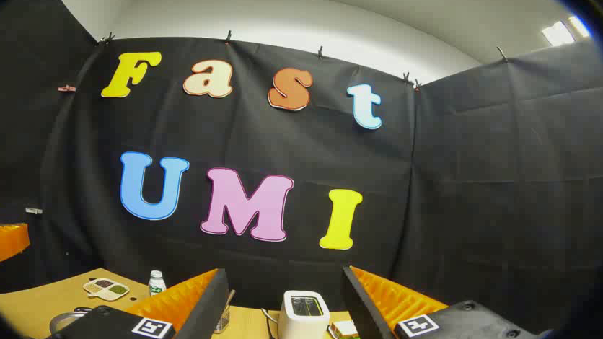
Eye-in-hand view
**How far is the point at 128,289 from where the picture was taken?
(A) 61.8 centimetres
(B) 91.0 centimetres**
(A)

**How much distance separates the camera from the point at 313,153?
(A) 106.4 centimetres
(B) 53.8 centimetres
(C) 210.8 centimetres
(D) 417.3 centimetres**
(A)

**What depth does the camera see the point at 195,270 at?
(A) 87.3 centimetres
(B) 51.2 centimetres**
(A)

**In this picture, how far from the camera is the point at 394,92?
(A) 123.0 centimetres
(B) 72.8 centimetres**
(A)

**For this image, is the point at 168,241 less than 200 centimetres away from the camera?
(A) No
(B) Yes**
(B)

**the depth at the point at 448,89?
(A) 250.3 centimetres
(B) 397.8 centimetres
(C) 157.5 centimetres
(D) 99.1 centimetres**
(D)

